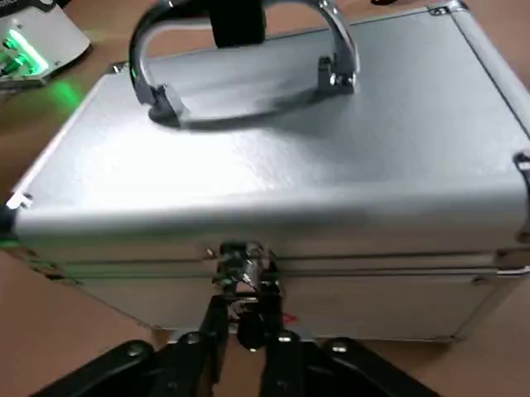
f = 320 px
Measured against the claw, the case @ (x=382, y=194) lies right.
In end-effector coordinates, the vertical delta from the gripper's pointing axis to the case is 0.06 metres up.
